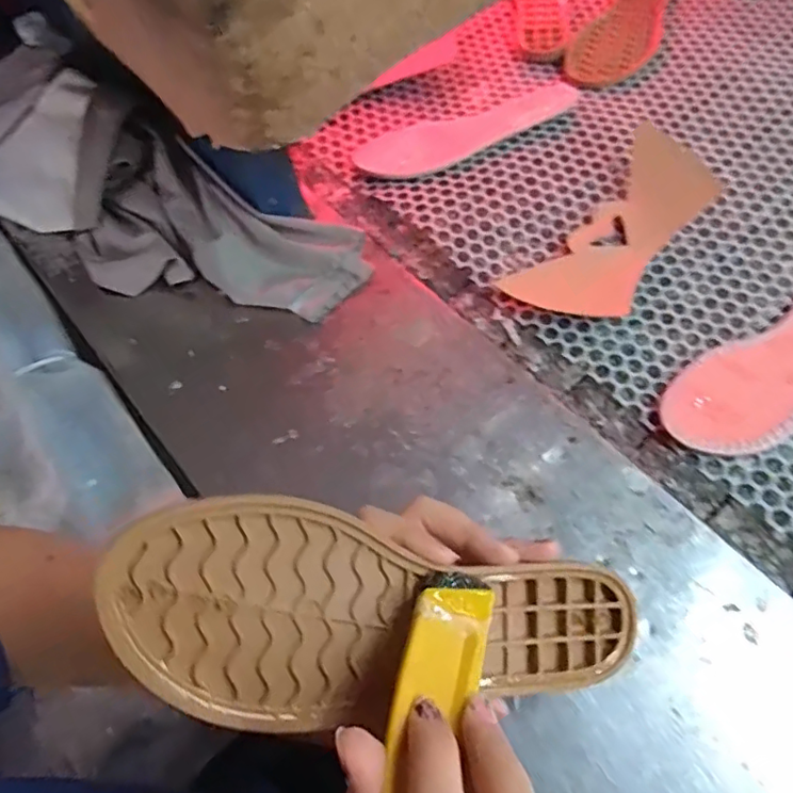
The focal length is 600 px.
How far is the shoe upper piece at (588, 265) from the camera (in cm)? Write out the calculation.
Edges: (692, 152), (547, 311)
True size: about 18.9 cm
Apparent size = sqrt((692 - 547)^2 + (311 - 152)^2) = 215 px
Distance = focal length * true size / apparent size = 600 * 18.9 / 215 = 52.7 cm
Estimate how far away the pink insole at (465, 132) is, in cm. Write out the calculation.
Edges: (357, 168), (578, 96)
True size: about 23.6 cm
Apparent size = sqrt((578 - 357)^2 + (168 - 96)^2) = 232 px
Distance = focal length * true size / apparent size = 600 * 23.6 / 232 = 61.0 cm
